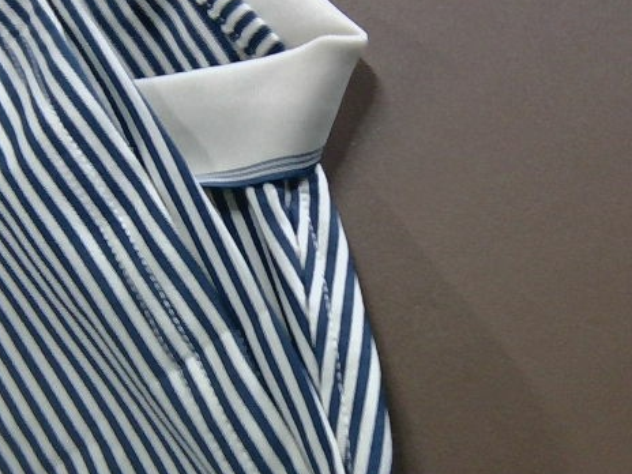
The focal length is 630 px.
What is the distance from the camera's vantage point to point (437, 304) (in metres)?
0.182

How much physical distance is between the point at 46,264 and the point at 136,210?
0.105ft

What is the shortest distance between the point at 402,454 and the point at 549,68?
0.122m

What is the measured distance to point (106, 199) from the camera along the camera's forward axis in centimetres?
18.7

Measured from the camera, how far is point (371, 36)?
0.664 ft

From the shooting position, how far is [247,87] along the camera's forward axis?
18.7 centimetres

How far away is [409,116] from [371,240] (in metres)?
0.040

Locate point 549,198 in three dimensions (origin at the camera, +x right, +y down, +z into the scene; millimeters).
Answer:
(68, -11, 184)

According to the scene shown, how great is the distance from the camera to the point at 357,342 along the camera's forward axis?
0.172 meters

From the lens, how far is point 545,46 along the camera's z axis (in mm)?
194

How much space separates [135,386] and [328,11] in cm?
12.5

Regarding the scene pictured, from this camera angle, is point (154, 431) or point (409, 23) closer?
point (154, 431)

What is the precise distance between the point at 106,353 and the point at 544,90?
0.495 feet

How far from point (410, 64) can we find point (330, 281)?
0.074 m

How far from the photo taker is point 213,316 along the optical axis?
177mm

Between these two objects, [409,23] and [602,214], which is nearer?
[602,214]

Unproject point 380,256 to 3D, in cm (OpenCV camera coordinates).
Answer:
(1.9, 0.6, 18.7)

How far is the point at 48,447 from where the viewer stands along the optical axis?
0.183m

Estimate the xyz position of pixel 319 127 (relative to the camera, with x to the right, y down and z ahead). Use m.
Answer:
(0.001, -0.032, 0.186)

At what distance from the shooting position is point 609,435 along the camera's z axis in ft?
0.554
